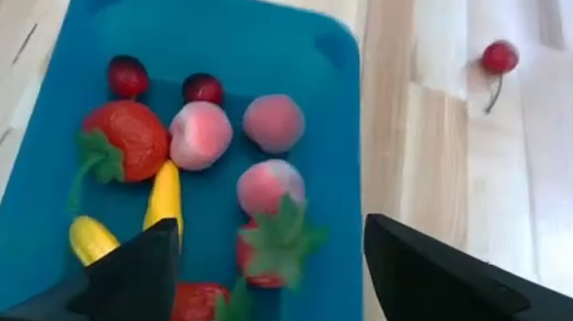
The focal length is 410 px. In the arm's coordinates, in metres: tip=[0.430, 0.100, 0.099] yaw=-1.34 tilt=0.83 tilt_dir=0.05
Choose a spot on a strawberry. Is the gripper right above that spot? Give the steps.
Strawberry: at (277, 240)
Spot straight below the gripper: (224, 282)
Error right in the image ≈ 0.019 m
Error up in the image ≈ 0.016 m
Image right, in the arm's axes = (cos(yaw), sin(yaw)) = (cos(-1.34), sin(-1.34)) = (0.229, -0.973)
Image up, in the arm's axes = (-sin(yaw), cos(yaw)) = (0.973, 0.229)
Move = error right * image right + error up * image up = 0.019 * (0.229, -0.973) + 0.016 * (0.973, 0.229) = (0.020, -0.015) m
New position = tip + move = (0.430, 0.100) + (0.020, -0.015) = (0.450, 0.085) m
Distance to move = sqrt(0.020^2 + (-0.015)^2) = 0.025 m
Lined up (within 0.02 m)? 0.025 >= 0.02, so no
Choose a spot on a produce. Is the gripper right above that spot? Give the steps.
Produce: at (199, 127)
Spot straight below the gripper: (224, 282)
Error right in the image ≈ -0.014 m
Error up in the image ≈ 0.071 m
Image right, in the arm's axes = (cos(yaw), sin(yaw)) = (cos(-1.34), sin(-1.34)) = (0.229, -0.973)
Image up, in the arm's axes = (-sin(yaw), cos(yaw)) = (0.973, 0.229)
Move = error right * image right + error up * image up = -0.014 * (0.229, -0.973) + 0.071 * (0.973, 0.229) = (0.066, 0.030) m
New position = tip + move = (0.430, 0.100) + (0.066, 0.030) = (0.496, 0.130) m
Distance to move = sqrt(0.066^2 + 0.030^2) = 0.072 m
Lined up (within 0.02 m)? 0.072 >= 0.02, so no
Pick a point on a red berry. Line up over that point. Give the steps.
Red berry: at (130, 79)
Spot straight below the gripper: (224, 282)
Error right in the image ≈ -0.050 m
Error up in the image ≈ 0.100 m
Image right, in the arm's axes = (cos(yaw), sin(yaw)) = (cos(-1.34), sin(-1.34)) = (0.229, -0.973)
Image up, in the arm's axes = (-sin(yaw), cos(yaw)) = (0.973, 0.229)
Move = error right * image right + error up * image up = -0.050 * (0.229, -0.973) + 0.100 * (0.973, 0.229) = (0.086, 0.072) m
New position = tip + move = (0.430, 0.100) + (0.086, 0.072) = (0.516, 0.172) m
Distance to move = sqrt(0.086^2 + 0.072^2) = 0.112 m
Lined up before moving (within 0.02 m)? 0.112 >= 0.02, so no
